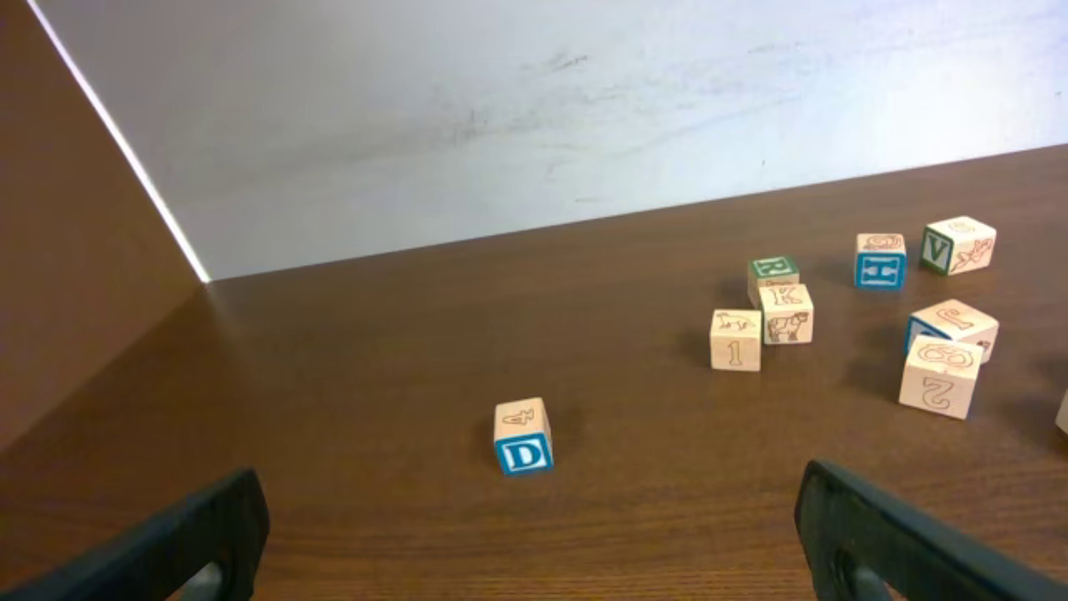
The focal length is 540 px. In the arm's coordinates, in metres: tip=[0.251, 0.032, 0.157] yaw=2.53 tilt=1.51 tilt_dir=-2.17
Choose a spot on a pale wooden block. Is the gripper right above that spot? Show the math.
Pale wooden block: at (943, 361)
Going straight down, the gripper lands: below the image
Error right in the image ≈ 0.190 m
Error up in the image ≈ 0.164 m
Image right, in the arm's axes = (cos(yaw), sin(yaw)) = (cos(2.53), sin(2.53)) = (-0.819, 0.574)
Image up, in the arm's axes = (-sin(yaw), cos(yaw)) = (-0.574, -0.819)
Move = error right × image right + error up × image up = 0.190 × (-0.819, 0.574) + 0.164 × (-0.574, -0.819) = (-0.250, -0.025) m
Goal = tip + move = (0.251, 0.032) + (-0.250, -0.025) = (0.001, 0.007) m
Length of the move = √((-0.250)² + (-0.025)²) = 0.251 m
Lined up (within 0.02 m)? 0.251 ≥ 0.02, so no
